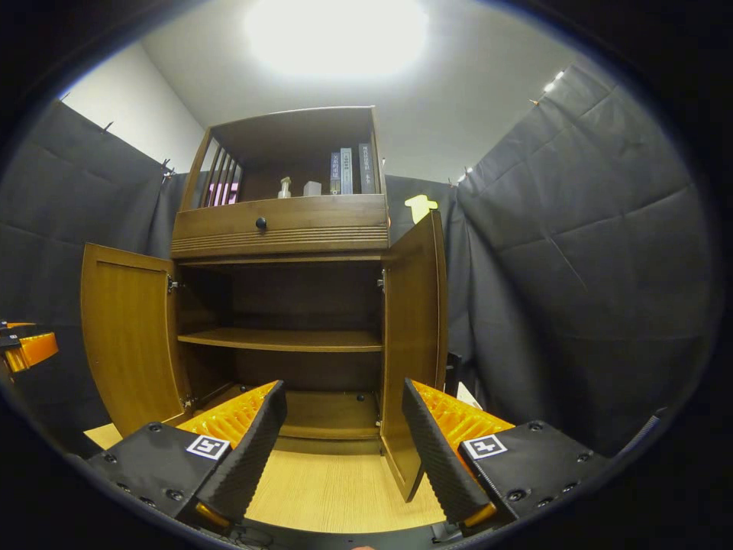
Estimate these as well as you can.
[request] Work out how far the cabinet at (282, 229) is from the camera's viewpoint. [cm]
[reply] ~51.8 cm
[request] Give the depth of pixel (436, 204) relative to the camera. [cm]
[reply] ~152.5 cm
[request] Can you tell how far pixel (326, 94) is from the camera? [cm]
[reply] ~132.1 cm
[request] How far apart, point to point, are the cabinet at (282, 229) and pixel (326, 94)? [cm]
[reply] ~160.7 cm
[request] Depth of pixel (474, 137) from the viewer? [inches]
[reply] ~59.3 in
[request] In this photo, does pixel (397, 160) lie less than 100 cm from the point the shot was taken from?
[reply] no
